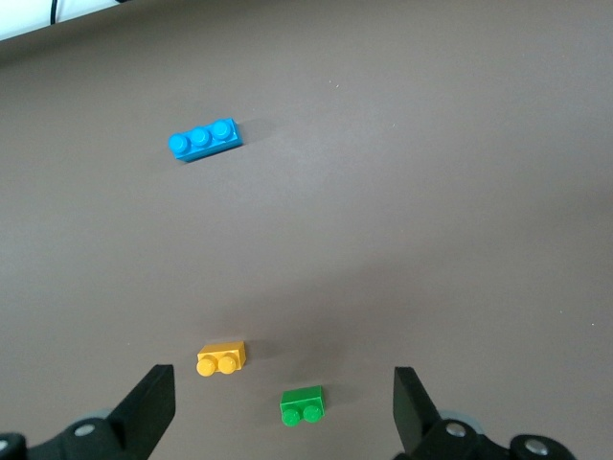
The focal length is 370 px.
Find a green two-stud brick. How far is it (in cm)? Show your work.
Location: (303, 402)
Endpoints: (281, 409), (324, 403)
Size in pixels = √((324 − 281)² + (409 − 403)²) = 43 px
True size ≈ 6.4 cm
Distance from the camera = focal length × true size / size in pixels = 370 × 6.4 / 43 = 55.1 cm
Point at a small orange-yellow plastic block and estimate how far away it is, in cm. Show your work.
Location: (224, 358)
Endpoints: (198, 361), (245, 356)
Size in pixels = √((245 − 198)² + (361 − 356)²) = 47 px
True size ≈ 6.8 cm
Distance from the camera = focal length × true size / size in pixels = 370 × 6.8 / 47 = 53.5 cm
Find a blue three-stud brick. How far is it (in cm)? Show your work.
Location: (209, 139)
Endpoints: (172, 151), (238, 130)
Size in pixels = √((238 − 172)² + (151 − 130)²) = 69 px
True size ≈ 9.6 cm
Distance from the camera = focal length × true size / size in pixels = 370 × 9.6 / 69 = 51.5 cm
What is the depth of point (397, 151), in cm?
55.5
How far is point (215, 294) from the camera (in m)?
0.58
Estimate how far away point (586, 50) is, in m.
0.54
